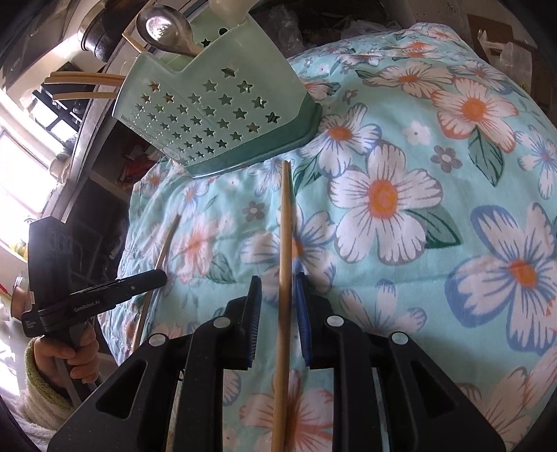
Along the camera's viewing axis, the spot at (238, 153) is 18.2 centimetres out.
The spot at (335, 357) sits 6.6 centimetres from the camera.
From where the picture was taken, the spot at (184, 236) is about 20.0 centimetres away.
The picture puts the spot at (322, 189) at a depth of 12.6 centimetres.
